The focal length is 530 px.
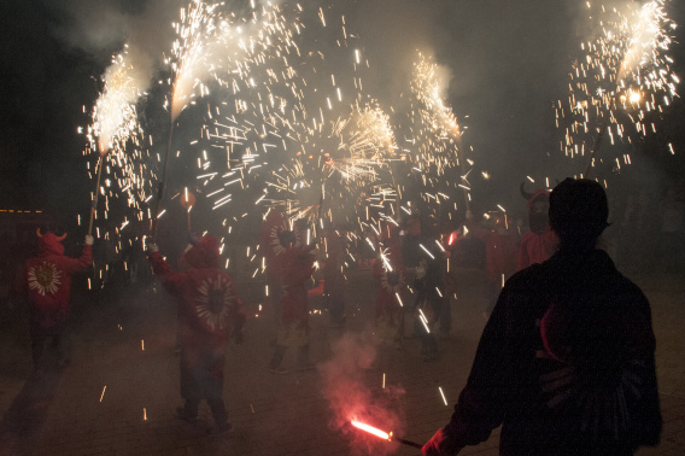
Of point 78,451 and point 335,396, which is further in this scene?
point 335,396

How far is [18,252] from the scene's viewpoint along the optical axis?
1152 cm

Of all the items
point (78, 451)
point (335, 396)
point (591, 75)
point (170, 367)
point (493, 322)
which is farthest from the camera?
point (591, 75)

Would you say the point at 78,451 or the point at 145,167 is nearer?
the point at 78,451

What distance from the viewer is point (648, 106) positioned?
1201 centimetres

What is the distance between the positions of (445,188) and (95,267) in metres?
14.7

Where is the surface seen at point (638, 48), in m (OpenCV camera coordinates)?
(5.65, -3.42, 10.00)

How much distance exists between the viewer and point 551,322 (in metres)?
1.77

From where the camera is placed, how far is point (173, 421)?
493cm

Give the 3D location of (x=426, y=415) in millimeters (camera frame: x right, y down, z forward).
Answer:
(777, 1737, 4942)

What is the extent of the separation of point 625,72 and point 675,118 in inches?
67.1

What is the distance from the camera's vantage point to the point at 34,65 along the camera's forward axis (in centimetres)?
1424

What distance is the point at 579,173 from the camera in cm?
1796

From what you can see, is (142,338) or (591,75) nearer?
(142,338)

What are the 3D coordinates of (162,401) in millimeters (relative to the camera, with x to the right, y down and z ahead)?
(-1857, 1779, 5476)

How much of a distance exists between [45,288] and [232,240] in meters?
8.53

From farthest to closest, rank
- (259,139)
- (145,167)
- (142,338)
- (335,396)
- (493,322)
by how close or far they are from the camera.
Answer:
(259,139) → (145,167) → (142,338) → (335,396) → (493,322)

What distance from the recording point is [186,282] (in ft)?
15.4

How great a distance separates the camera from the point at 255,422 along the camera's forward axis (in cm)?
484

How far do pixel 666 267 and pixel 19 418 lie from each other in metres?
14.8

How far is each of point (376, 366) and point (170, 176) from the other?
1514 cm

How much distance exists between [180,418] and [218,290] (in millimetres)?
1262

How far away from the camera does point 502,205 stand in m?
22.1
